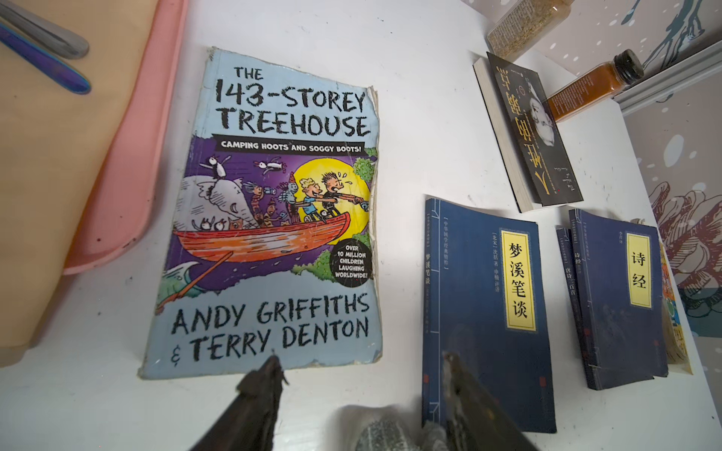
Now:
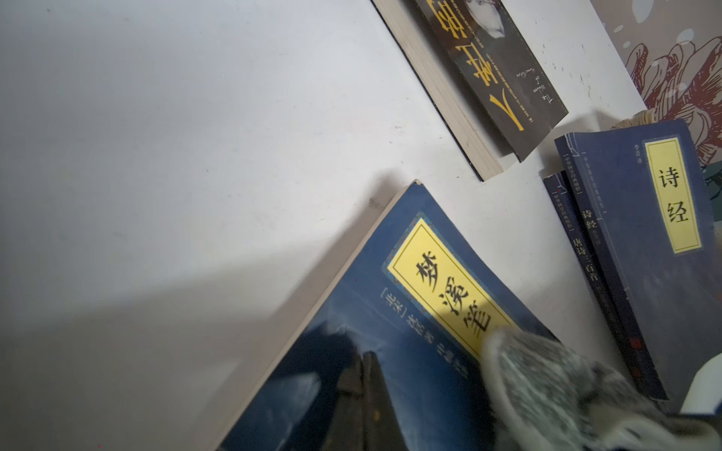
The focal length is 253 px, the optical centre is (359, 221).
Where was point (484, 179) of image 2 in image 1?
[522, 212]
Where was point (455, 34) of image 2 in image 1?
[525, 137]
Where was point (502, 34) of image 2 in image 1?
[552, 144]
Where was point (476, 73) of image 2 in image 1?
[531, 159]
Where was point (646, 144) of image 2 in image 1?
[627, 234]
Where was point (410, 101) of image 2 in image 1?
[494, 161]
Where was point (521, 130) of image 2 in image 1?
[548, 194]
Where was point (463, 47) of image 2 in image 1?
[527, 145]
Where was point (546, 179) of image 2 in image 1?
[558, 230]
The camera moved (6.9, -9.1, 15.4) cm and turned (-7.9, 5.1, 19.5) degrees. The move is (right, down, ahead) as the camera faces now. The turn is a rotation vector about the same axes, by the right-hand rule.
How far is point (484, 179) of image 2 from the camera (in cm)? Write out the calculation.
Same point in image 1: (522, 212)
Lens distortion: small
Without the rotation = (522, 212) rotated by (7.9, -5.1, -19.5) degrees = (479, 129)
Disparity in y = 129 - 179 = -50 px
Pixels from centre = 129 - 221 = -92 px
Depth = (focal length · move down - pixels from centre · move ahead) / disparity = (253 · (-9.1) - (-92) · 15.4) / (-50) = (-2302.3 - (-1416.8)) / (-50) = -885.5 / (-50) = 17.7 cm
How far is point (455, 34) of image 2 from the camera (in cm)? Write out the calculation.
Same point in image 1: (525, 137)
Lens distortion: small, but non-square pixels can throw off triangulation
Depth by eye ≈ 17.2 cm
